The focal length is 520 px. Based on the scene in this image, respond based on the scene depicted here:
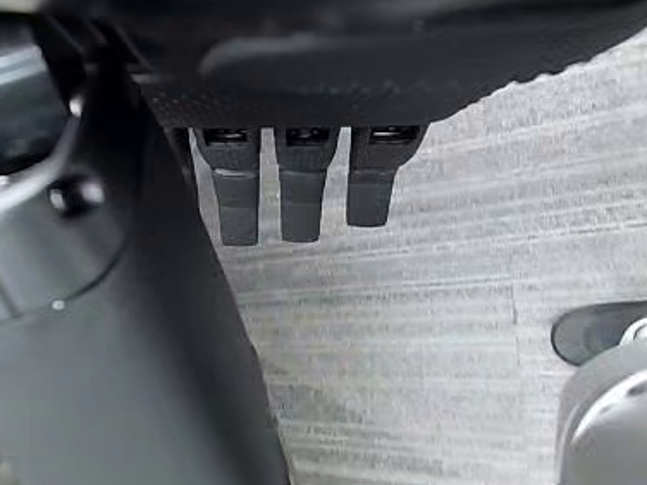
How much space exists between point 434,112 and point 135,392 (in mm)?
59

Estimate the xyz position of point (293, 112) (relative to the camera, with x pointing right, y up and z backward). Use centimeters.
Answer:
(-0.5, 2.0, -8.0)

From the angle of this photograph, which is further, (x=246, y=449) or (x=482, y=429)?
(x=482, y=429)

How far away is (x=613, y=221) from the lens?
0.561m

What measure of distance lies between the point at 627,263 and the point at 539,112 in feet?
0.607

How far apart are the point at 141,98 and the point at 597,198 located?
0.593m

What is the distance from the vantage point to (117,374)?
5.6 centimetres

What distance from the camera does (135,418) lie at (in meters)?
0.059

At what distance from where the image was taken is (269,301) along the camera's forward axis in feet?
2.389

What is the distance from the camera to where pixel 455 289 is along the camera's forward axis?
24.47 inches

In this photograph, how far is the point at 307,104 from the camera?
76mm

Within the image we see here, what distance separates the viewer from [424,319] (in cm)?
63.3

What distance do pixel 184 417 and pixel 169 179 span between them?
30 mm

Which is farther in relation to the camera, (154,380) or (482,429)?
(482,429)

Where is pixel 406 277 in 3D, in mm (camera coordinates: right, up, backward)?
(100, -45, -648)

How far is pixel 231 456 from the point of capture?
0.228 feet

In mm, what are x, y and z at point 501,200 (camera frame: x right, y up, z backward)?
(198, 46, -610)

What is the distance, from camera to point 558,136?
1.942 ft

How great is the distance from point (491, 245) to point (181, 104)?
0.576m

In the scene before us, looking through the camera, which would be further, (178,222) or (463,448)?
(463,448)

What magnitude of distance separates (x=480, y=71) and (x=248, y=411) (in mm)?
54
